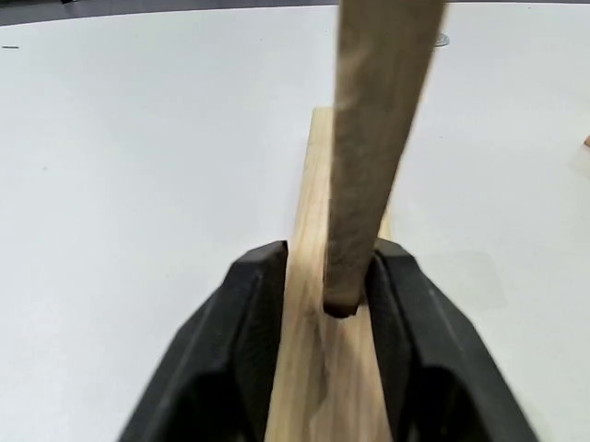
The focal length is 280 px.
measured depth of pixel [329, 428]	8 centimeters
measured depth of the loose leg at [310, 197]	13 centimeters
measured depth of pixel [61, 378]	10 centimeters
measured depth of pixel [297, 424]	8 centimeters
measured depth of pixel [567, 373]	10 centimeters
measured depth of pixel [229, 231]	14 centimeters
